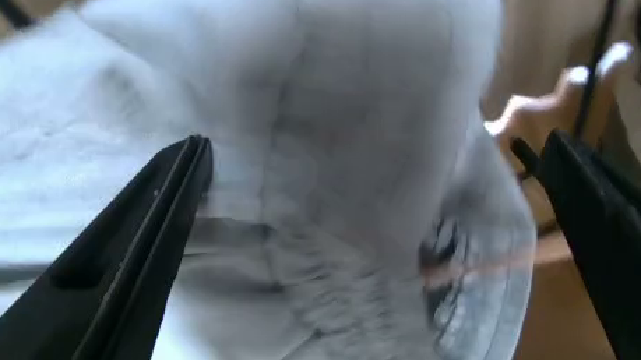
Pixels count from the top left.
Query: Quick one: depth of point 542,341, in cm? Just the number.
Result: 103.3
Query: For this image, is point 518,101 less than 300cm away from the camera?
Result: Yes
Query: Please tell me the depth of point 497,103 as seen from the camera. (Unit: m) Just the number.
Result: 1.299
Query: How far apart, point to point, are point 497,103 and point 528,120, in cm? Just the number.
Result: 12.2
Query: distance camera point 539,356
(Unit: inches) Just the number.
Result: 40.2
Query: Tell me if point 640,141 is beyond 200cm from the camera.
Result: No
